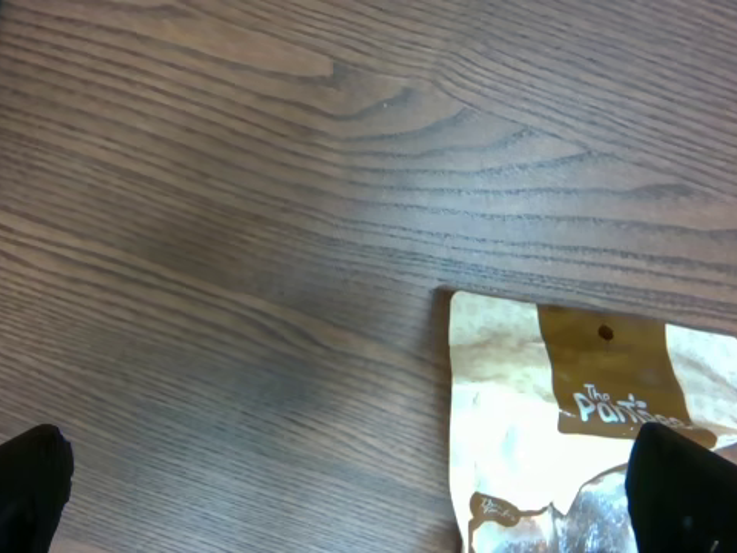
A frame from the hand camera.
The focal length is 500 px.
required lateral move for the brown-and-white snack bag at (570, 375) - Right.
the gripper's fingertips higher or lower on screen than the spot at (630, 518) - Higher.
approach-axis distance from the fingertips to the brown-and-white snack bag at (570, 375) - 125 millimeters.
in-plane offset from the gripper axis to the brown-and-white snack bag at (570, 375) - Right by 114 millimeters, then down by 76 millimeters.
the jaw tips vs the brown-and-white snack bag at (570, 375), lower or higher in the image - Lower.
